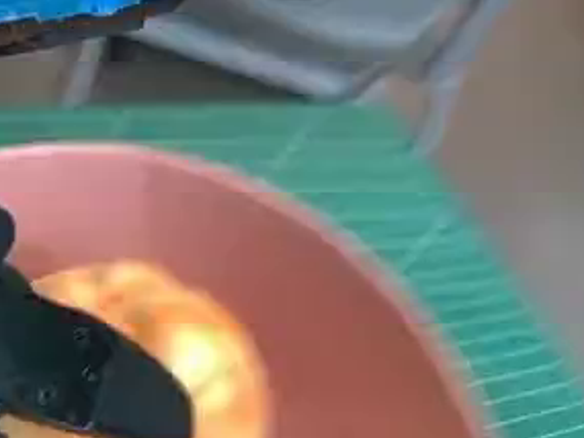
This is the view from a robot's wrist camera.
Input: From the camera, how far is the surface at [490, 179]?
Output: The distance between the lens and the surface at [490, 179] is 65.7 inches.
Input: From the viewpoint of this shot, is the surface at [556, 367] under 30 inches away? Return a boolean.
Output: true
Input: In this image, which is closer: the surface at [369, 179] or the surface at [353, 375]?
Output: Of the surface at [353, 375] and the surface at [369, 179], the one nearer the lens is the surface at [353, 375].
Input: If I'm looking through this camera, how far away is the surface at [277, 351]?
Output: Measured from the camera, the surface at [277, 351] is 11.2 inches away.
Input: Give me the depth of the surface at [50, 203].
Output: The picture puts the surface at [50, 203] at a depth of 10.2 inches.
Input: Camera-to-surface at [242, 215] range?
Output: The distance from the camera to the surface at [242, 215] is 10.8 inches.
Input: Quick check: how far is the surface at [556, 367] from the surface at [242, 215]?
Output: The direct distance between the surface at [556, 367] and the surface at [242, 215] works out to 7.8 inches.
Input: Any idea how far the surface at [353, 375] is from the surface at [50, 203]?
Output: The Euclidean distance from the surface at [353, 375] to the surface at [50, 203] measures 4.4 inches.
